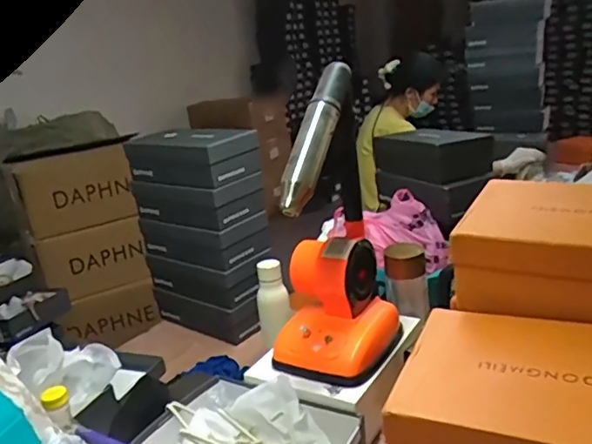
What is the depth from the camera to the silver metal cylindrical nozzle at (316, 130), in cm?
89.9
